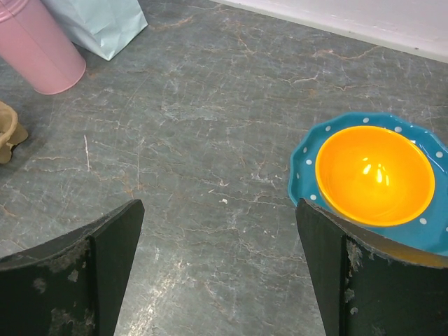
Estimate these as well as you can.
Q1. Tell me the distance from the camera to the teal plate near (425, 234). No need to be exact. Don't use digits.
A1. twelve inches

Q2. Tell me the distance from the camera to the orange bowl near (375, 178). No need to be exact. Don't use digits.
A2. twelve inches

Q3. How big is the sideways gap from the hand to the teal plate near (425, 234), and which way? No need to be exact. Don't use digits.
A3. nine inches right

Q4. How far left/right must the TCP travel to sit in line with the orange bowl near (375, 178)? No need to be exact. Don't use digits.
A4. seven inches right

